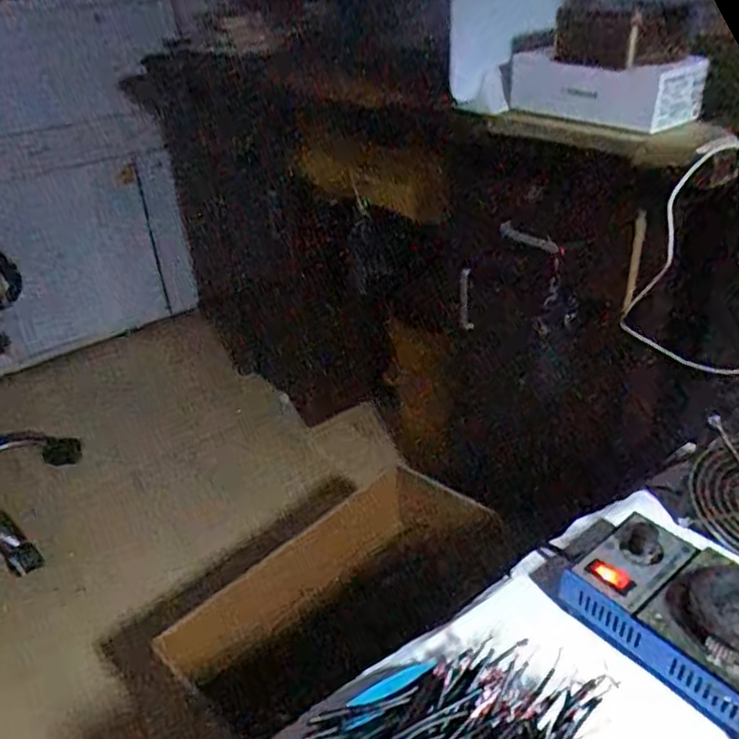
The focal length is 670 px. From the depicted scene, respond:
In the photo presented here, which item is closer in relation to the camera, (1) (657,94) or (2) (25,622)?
(1) (657,94)

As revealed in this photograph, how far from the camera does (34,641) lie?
1.227 m

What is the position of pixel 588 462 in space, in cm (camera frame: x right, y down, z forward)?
(29.8, 12.7, 91.1)

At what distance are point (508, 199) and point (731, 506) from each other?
0.414 m

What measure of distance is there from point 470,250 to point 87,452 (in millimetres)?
725

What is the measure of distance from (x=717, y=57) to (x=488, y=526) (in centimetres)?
62.1

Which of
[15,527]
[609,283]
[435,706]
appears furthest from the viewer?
[15,527]

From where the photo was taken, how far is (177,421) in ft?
3.687

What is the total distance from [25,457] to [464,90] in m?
0.921

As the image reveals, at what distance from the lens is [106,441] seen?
112.3 cm

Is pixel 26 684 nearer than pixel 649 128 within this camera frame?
No

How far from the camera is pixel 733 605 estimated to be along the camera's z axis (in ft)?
1.429

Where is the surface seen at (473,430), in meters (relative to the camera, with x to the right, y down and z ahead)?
(0.146, 0.086, 0.940)

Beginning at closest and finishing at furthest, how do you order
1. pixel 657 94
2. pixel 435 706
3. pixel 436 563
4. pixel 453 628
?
pixel 435 706 → pixel 453 628 → pixel 657 94 → pixel 436 563

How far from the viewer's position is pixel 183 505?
4.105 ft

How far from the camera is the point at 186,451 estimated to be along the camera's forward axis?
117.2 centimetres

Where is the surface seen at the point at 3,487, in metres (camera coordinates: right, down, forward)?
(-0.619, 0.199, 1.130)

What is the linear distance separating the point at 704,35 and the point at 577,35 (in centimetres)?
11.4

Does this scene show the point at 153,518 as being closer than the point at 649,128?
No

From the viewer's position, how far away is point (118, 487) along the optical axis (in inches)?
47.30

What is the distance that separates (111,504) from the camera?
1.232 metres

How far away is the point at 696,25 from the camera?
2.018 feet

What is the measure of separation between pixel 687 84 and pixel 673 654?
0.505m
